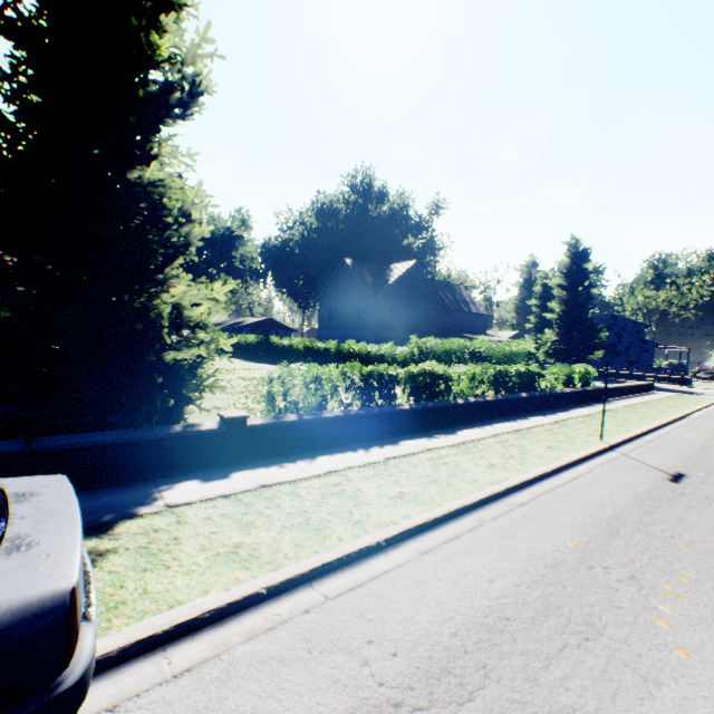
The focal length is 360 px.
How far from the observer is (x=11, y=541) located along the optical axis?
80.6 inches

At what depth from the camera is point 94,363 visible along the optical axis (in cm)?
564

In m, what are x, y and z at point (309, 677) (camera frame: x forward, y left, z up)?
(2.62, 0.35, -2.35)

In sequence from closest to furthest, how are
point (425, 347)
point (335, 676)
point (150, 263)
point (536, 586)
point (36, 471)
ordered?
point (335, 676)
point (536, 586)
point (36, 471)
point (150, 263)
point (425, 347)

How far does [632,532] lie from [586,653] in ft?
9.46

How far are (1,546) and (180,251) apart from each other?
6.21 metres

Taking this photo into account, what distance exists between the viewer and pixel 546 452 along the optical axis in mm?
8461

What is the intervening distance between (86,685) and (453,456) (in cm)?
678

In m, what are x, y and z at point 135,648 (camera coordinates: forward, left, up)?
(2.72, 1.69, -2.22)

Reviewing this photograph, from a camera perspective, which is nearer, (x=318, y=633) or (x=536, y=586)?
(x=318, y=633)

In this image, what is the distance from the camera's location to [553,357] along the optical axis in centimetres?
4172

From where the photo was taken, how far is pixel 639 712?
2.50 meters

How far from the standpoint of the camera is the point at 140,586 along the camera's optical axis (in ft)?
10.8

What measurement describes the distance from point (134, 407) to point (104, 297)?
90.5 inches

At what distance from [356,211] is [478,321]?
26529 mm

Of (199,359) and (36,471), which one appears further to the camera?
(199,359)

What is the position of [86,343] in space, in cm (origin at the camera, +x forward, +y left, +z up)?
(566, 429, 22)

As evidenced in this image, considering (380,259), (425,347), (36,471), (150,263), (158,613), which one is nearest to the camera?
(158,613)

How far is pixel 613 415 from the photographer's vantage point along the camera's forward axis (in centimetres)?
1427

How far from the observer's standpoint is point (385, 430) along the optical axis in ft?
29.8

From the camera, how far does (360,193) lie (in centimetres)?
5425

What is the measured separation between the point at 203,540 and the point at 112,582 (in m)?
0.92
